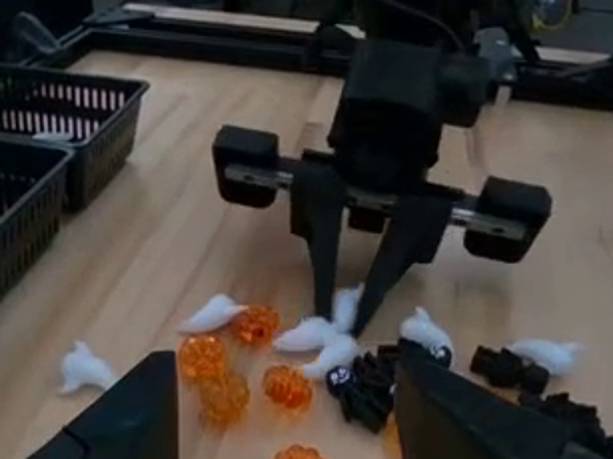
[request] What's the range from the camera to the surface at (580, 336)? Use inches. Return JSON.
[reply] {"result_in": 13}
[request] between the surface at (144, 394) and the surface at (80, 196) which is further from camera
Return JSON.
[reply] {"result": "surface at (80, 196)"}
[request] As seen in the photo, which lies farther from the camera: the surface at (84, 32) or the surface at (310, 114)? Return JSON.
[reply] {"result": "surface at (84, 32)"}
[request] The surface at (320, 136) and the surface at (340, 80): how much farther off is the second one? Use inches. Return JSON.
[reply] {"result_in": 4}
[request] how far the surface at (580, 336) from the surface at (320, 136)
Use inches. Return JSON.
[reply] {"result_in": 10}
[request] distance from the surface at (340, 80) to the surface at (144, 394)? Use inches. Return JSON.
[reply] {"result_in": 23}
